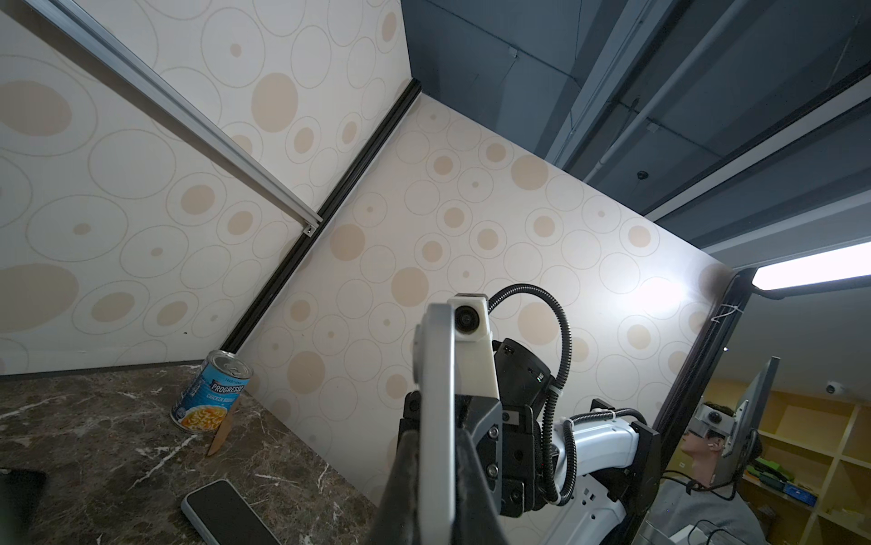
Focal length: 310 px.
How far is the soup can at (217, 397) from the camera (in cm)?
51.4
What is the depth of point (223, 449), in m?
0.544
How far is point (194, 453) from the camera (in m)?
0.498
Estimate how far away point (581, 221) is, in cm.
82.6
